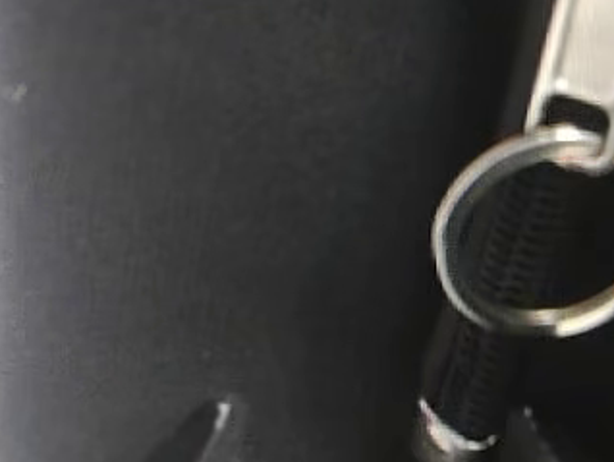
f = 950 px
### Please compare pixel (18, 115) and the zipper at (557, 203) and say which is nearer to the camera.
The zipper at (557, 203) is closer to the camera.

